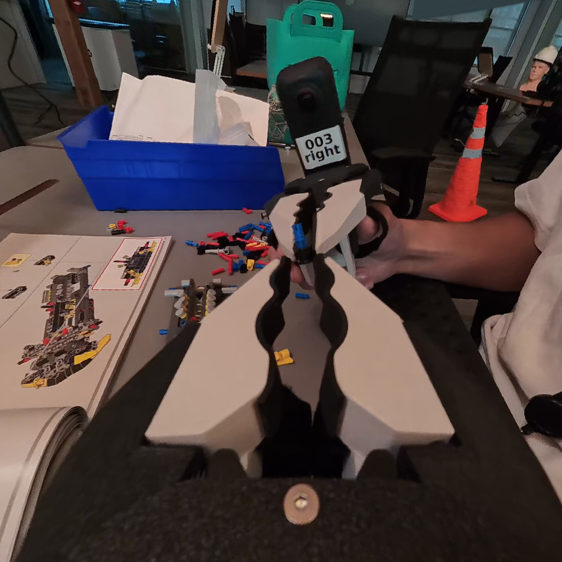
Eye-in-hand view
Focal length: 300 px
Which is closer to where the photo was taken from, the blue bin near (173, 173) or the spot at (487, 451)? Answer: the spot at (487, 451)
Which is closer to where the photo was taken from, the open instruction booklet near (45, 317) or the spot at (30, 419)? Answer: the spot at (30, 419)
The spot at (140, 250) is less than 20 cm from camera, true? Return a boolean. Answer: false
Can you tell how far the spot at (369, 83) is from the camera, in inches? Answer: around 50.6 in
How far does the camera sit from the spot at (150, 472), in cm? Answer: around 5.8 cm
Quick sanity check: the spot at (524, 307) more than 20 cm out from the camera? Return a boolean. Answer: true
